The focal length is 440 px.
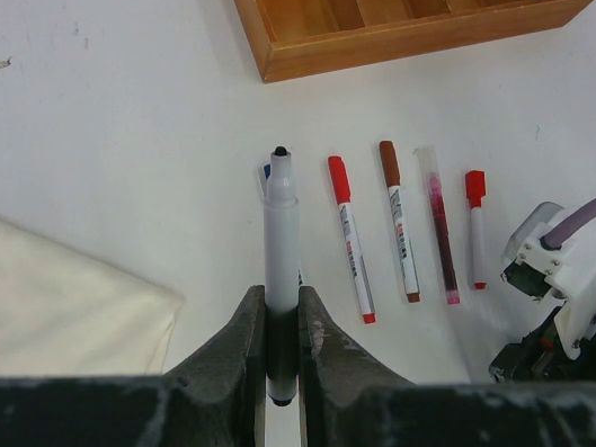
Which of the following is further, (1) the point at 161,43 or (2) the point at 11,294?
(1) the point at 161,43

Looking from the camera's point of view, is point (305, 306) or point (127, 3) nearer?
point (305, 306)

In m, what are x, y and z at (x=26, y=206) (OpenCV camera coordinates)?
(-0.200, -0.012, 0.318)

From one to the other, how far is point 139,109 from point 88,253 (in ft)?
0.405

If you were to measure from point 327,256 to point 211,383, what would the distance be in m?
0.288

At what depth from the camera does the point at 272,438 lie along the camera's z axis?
31.1 centimetres

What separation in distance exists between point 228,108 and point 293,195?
290mm

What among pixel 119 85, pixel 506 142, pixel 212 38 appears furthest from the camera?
pixel 506 142

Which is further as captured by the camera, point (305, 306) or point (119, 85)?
point (119, 85)

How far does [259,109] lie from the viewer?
14.94 inches

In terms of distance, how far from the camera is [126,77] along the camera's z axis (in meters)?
0.362

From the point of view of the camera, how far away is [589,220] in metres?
0.218

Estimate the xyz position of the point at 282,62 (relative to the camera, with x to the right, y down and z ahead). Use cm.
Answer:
(-1.3, -13.2, 36.4)

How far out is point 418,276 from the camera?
1.210 feet

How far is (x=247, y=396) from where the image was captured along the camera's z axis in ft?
0.233

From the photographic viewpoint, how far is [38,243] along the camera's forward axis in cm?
30.1

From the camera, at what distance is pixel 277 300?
0.379 feet

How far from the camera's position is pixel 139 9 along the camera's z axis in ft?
1.251

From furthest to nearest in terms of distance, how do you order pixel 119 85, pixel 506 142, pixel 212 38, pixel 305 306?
pixel 506 142, pixel 212 38, pixel 119 85, pixel 305 306

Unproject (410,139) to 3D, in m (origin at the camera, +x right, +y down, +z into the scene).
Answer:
(0.102, -0.076, 0.403)

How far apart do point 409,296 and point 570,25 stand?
36.6cm

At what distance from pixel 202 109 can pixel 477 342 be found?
300 mm

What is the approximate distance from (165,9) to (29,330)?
285 millimetres
